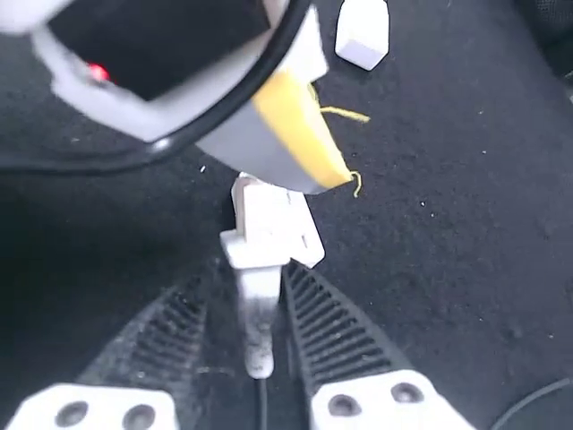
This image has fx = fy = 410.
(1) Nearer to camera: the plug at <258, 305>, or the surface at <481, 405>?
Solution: the plug at <258, 305>
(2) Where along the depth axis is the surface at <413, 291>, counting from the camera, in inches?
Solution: ~8.7 in
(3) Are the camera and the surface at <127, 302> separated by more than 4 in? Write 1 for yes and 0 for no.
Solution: 1
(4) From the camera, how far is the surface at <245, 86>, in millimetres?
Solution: ~67 mm
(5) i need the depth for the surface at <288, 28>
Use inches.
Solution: ~2.5 in
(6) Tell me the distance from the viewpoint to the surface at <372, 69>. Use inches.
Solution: ~10.7 in
